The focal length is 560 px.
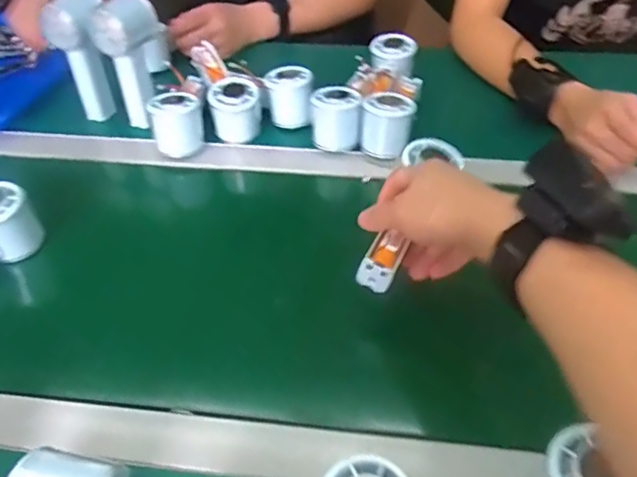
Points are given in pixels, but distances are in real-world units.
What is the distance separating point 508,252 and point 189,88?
51.8 centimetres

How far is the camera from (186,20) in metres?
0.802

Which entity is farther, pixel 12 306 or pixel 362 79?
pixel 362 79

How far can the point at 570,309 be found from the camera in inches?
11.48

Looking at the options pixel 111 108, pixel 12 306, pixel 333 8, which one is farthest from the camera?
pixel 333 8

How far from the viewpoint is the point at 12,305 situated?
0.576m

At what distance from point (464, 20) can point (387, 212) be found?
482 mm

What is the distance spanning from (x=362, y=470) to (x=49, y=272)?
610 millimetres

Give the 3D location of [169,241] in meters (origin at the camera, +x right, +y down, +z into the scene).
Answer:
(-0.230, 0.005, 0.863)

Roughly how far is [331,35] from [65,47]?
601 mm

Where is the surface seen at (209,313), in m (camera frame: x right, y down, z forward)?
(-0.187, 0.129, 0.963)

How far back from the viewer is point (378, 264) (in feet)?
1.447

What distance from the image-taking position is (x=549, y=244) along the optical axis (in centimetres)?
30.8

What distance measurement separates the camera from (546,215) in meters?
0.312

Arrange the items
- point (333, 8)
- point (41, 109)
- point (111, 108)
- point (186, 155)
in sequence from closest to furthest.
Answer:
point (186, 155), point (111, 108), point (41, 109), point (333, 8)

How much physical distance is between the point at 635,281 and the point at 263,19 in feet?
2.550

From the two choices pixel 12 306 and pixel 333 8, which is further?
pixel 333 8

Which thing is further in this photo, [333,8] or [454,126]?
[333,8]

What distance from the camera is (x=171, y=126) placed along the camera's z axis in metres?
0.635

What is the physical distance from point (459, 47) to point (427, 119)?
0.112 m

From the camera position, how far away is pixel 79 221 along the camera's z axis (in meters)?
0.758

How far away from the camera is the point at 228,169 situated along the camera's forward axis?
682 mm

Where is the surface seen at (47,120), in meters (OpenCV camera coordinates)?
(-0.399, -0.174, 0.825)
